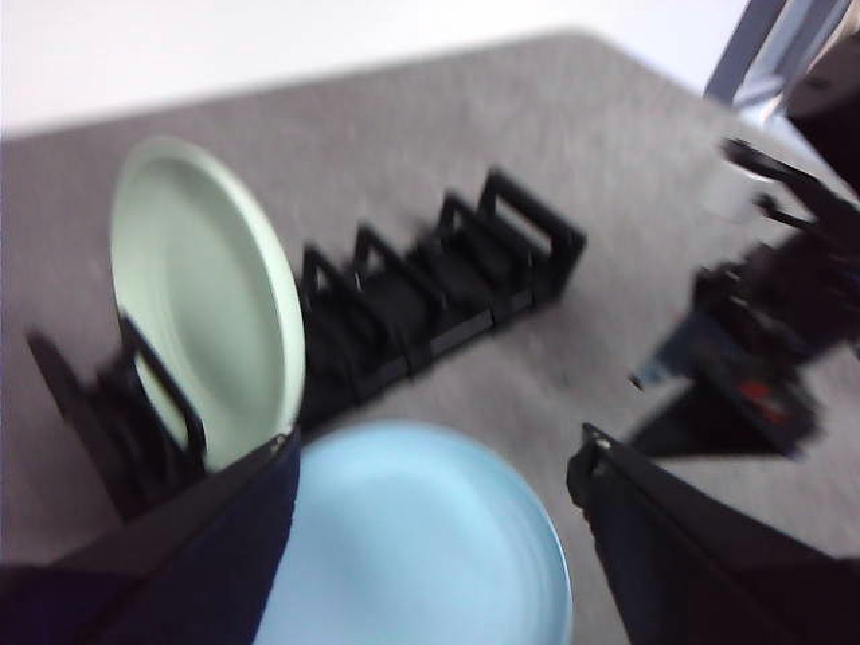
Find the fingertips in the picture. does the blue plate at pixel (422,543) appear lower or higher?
lower
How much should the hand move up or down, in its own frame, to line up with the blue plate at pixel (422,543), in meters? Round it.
0.20 m down
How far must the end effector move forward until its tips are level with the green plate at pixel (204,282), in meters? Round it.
about 0.26 m
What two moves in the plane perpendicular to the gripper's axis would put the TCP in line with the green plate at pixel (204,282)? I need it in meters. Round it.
0.15 m to the left; 0.04 m down
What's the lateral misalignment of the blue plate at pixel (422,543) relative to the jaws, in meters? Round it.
0.01 m to the left
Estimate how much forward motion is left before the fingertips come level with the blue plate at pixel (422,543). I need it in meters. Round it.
about 0.21 m
